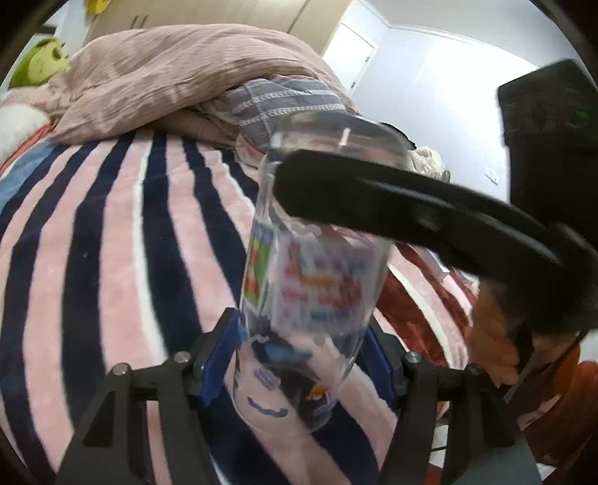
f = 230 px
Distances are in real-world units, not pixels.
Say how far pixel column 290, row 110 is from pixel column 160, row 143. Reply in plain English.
Around 26.3 centimetres.
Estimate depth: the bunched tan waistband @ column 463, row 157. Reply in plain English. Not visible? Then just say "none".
none
